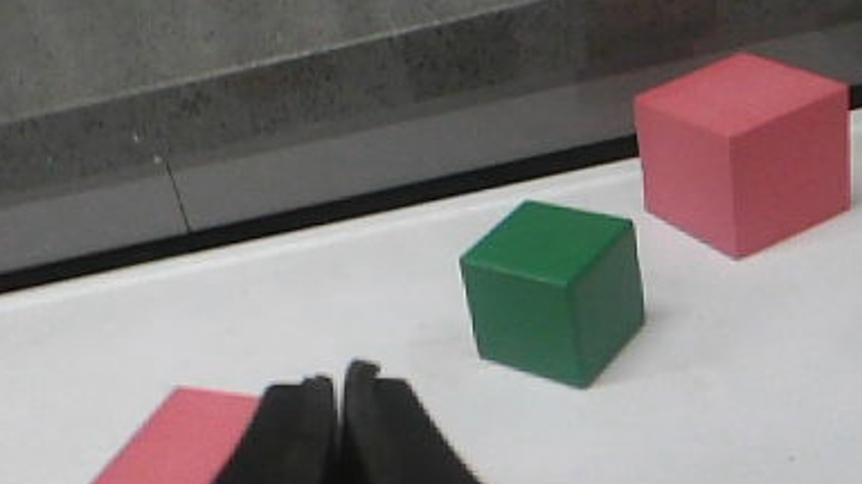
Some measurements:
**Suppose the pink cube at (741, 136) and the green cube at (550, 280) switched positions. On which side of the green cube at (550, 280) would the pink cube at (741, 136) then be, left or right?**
left

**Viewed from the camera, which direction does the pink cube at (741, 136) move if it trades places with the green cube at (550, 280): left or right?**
left

